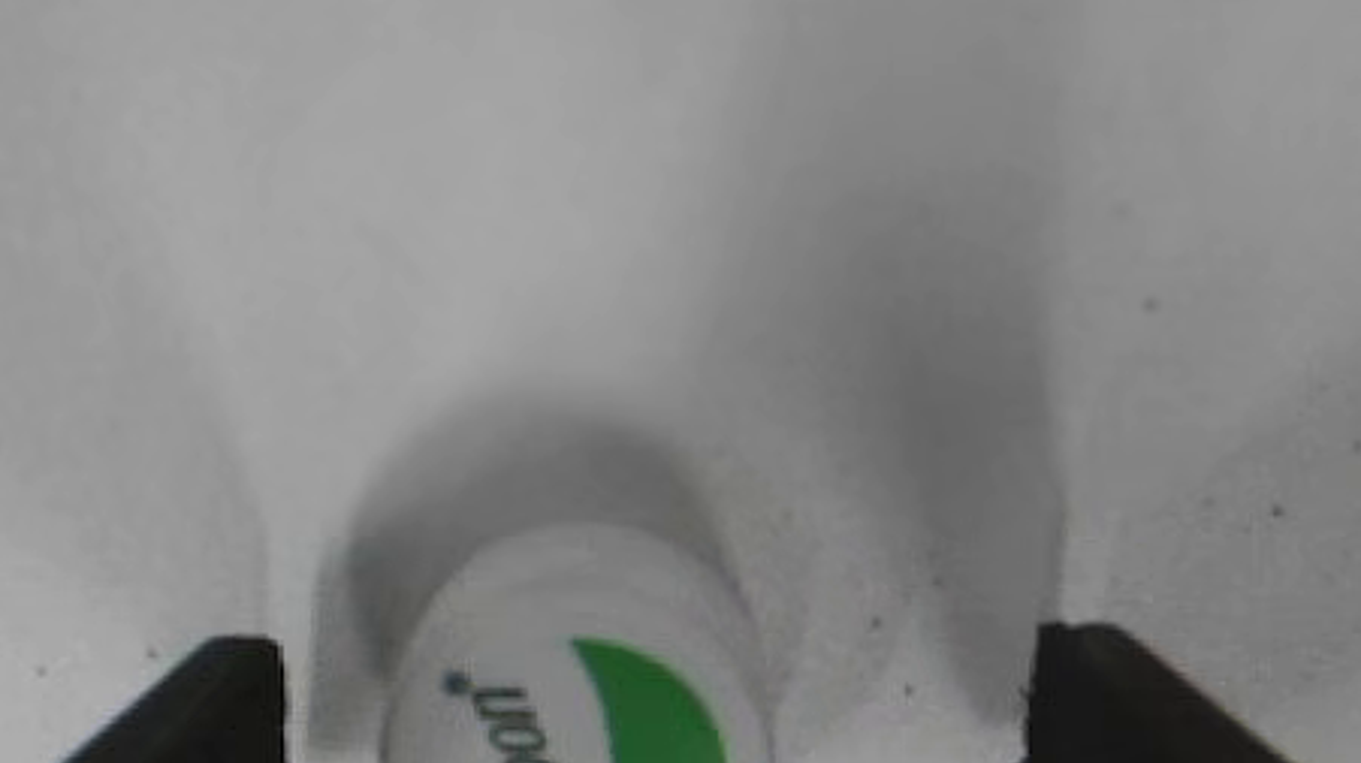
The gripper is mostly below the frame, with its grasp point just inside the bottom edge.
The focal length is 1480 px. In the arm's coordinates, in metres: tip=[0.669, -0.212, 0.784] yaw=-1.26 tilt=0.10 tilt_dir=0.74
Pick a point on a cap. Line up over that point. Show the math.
Cap: pixel (577, 758)
Where the gripper would land: (663, 743)
Gap right in the picture ≈ -0.006 m
Gap up in the picture ≈ 0.005 m
Picture right, in the arm's axes = (cos(yaw), sin(yaw)) = (cos(-1.26), sin(-1.26)) = (0.306, -0.952)
Picture up, in the arm's axes = (-sin(yaw), cos(yaw)) = (0.952, 0.306)
Move = gap right · picture right + gap up · picture up = -0.006 · (0.306, -0.952) + 0.005 · (0.952, 0.306) = (0.003, 0.007) m
Target = tip + move = (0.669, -0.212) + (0.003, 0.007) = (0.672, -0.205) m
Distance to move = √(0.003² + 0.007²) = 0.008 m
Already lined up (within 0.02 m)? 0.008 < 0.02, so yes
